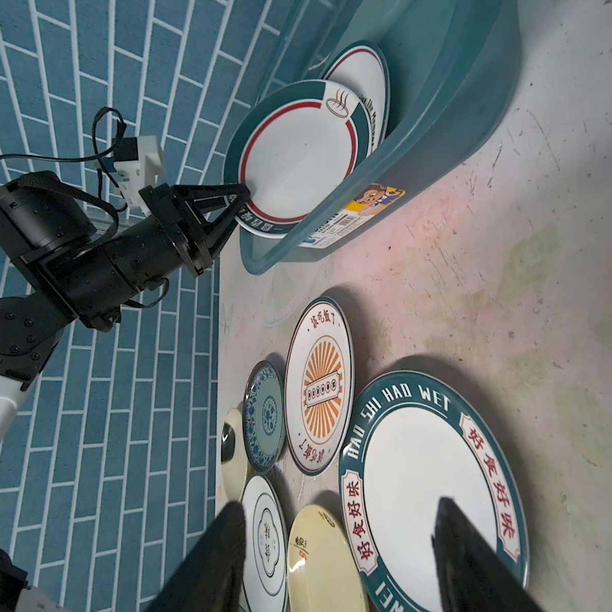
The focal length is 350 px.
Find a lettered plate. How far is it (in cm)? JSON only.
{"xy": [299, 144], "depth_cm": 37.8}
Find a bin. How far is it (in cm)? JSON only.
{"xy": [449, 41], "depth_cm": 17.4}
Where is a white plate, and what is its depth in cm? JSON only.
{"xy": [320, 385], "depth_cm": 40.2}
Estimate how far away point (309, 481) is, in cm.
42.2
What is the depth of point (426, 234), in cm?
29.4
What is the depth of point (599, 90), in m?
0.19
